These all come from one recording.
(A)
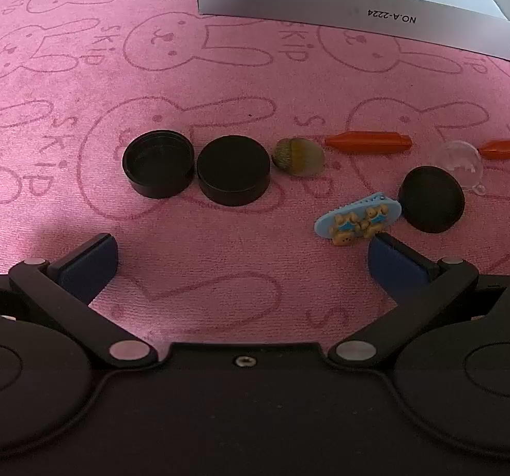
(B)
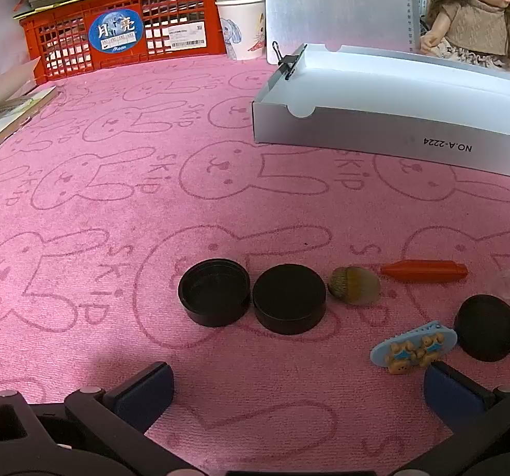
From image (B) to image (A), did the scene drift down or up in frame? up
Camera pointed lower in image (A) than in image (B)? yes
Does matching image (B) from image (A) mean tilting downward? no
